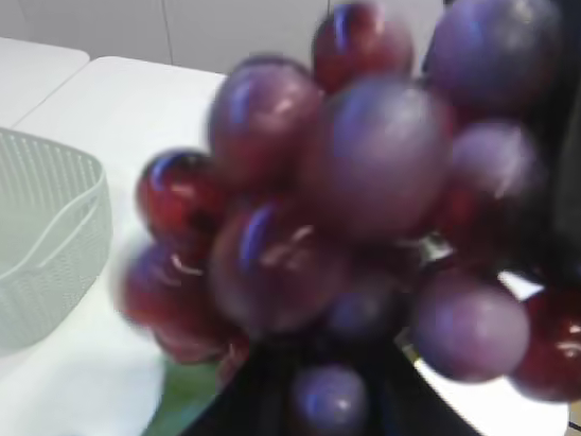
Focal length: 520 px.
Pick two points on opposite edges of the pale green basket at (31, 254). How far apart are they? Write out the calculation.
True size ≈ 16.3 cm
Opposite edges: (45, 139), (45, 337)
Apparent size = 337 - 139 = 198 px
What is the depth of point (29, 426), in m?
0.356
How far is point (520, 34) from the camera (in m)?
0.078
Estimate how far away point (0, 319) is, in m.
0.355
